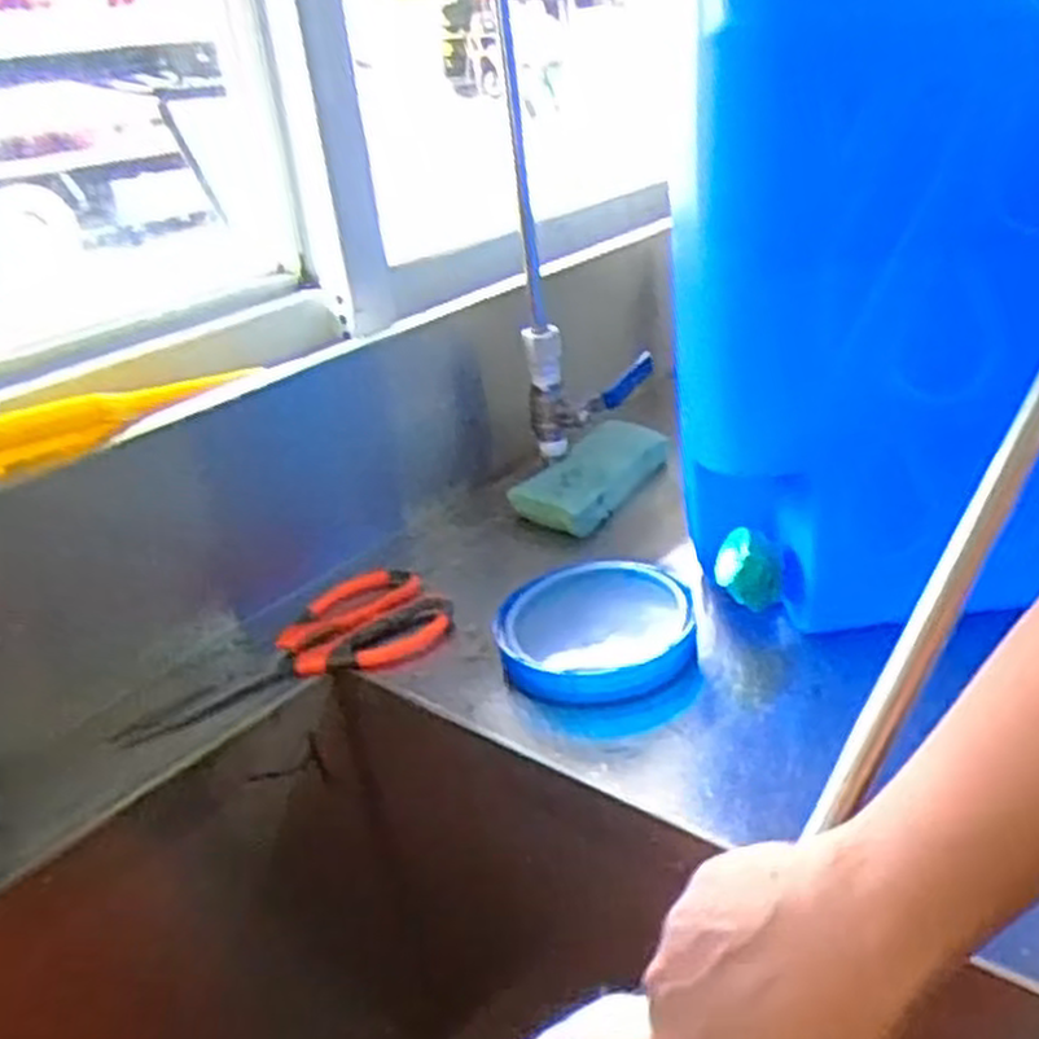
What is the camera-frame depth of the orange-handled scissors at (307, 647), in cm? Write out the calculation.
Opposite edges: (112, 736), (452, 630)
Physical span parallel to the image plane ≈ 21.9 cm
Apparent span = sqrt((452 - 112)^2 + (736 - 630)^2) = 356 px
Focal length ≈ 1030 px
Depth = focal length * physical span / apparent span = 1030 * 21.9 / 356 = 63.4 cm
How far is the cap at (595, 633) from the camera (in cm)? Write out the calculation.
Opposite edges: (493, 633), (697, 633)
Physical span parallel to the image plane ≈ 12.4 cm
Apparent span = 697 - 493 = 204 px
Depth = focal length * physical span / apparent span = 1030 * 12.4 / 204 = 62.6 cm
